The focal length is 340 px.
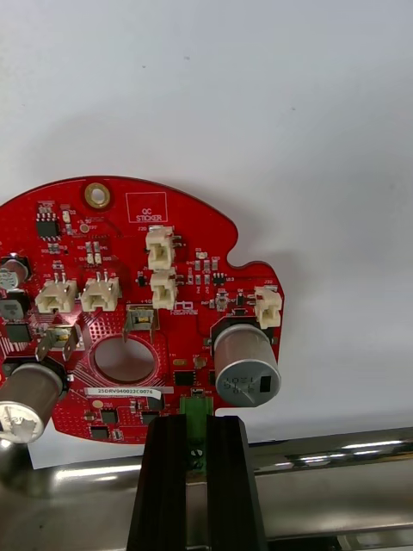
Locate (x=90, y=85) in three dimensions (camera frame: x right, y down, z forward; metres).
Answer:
(-0.029, -0.048, 0.089)

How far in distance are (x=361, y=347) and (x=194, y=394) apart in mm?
62

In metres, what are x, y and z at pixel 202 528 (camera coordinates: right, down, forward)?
(0.002, 0.092, 0.118)

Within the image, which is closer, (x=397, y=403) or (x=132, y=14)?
(x=132, y=14)

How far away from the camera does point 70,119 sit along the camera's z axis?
0.09 meters

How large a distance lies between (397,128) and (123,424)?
0.13 meters

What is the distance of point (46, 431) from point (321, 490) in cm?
10.8

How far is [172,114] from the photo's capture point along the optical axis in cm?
9.2

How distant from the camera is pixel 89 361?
10.9 cm

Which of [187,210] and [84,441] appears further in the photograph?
[84,441]

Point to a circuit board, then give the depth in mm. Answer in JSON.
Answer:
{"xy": [129, 258], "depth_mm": 91}

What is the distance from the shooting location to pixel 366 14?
0.08m

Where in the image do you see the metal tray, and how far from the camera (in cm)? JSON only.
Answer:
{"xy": [327, 483], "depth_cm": 12.7}

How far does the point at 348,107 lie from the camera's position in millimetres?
92

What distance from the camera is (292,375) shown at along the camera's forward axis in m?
0.13

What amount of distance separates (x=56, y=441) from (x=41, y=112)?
12.0cm

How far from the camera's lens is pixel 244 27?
0.09 m

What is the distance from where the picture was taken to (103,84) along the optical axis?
0.09 m
